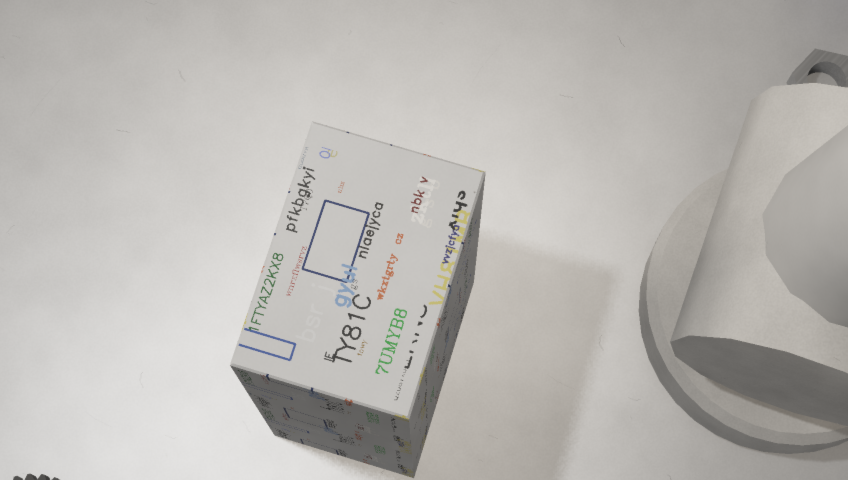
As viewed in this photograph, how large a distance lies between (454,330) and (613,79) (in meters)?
0.146

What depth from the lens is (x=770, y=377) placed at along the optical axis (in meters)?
0.629

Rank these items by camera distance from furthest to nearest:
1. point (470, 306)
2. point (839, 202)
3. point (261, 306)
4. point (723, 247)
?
1. point (470, 306)
2. point (723, 247)
3. point (261, 306)
4. point (839, 202)

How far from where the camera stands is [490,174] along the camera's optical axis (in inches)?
29.45

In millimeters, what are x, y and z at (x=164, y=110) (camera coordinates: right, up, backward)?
(-113, 56, -756)

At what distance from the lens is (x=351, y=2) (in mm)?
768

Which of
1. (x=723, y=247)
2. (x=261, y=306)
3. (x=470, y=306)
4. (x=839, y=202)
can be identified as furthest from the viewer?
(x=470, y=306)

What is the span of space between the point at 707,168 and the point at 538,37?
0.094 meters

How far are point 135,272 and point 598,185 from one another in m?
0.201

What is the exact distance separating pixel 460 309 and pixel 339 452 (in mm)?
79

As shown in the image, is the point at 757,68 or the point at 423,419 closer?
the point at 423,419

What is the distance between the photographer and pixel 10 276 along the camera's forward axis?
73.8 cm

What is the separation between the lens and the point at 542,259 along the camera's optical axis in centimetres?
73.9

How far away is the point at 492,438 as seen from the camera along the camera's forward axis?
0.720 m

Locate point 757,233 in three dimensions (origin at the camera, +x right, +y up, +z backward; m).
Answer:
(0.117, 0.002, -0.609)

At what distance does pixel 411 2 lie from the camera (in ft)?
2.518

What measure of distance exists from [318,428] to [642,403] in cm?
14.9

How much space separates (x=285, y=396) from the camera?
1.942 ft

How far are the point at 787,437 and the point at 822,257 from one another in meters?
0.150

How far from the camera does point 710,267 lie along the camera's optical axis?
24.44 inches

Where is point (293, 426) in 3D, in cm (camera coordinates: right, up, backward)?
(-5.0, -7.2, -66.8)
